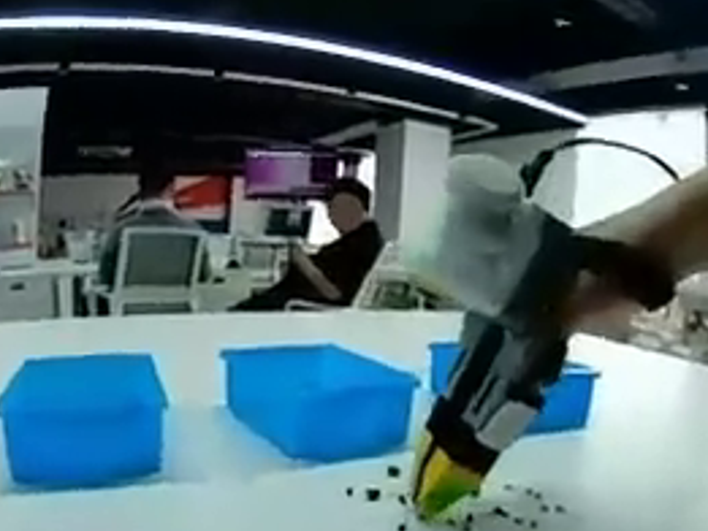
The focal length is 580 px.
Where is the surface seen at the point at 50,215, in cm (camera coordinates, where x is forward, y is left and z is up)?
(464.2, 270.8, 55.7)

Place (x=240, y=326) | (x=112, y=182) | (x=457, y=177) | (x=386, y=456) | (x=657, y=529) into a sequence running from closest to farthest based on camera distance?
1. (x=457, y=177)
2. (x=657, y=529)
3. (x=386, y=456)
4. (x=240, y=326)
5. (x=112, y=182)

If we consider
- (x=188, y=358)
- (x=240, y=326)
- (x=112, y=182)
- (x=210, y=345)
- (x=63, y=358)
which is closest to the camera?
(x=63, y=358)

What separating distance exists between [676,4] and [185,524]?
3.72 m

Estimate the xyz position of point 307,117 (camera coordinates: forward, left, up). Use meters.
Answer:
(5.319, 0.425, 1.418)

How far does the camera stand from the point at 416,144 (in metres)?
5.29

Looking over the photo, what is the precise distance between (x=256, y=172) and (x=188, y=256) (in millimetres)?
1003

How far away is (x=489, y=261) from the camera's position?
10.57 inches

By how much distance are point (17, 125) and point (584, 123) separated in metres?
4.74

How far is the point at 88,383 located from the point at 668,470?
51.3cm

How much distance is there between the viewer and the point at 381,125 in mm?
5523

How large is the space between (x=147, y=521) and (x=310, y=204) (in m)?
3.40

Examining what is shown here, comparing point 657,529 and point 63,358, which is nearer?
point 657,529

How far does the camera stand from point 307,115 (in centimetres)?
531.4

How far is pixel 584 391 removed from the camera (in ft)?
1.71

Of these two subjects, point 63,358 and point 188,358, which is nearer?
point 63,358

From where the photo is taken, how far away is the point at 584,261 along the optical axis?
0.27 metres

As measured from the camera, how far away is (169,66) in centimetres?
448.1

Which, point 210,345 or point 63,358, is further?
point 210,345

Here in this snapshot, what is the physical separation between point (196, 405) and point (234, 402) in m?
0.04

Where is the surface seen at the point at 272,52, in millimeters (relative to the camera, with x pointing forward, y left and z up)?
(4385, 635, 1746)

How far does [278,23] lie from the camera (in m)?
3.79

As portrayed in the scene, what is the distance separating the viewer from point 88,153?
4793mm
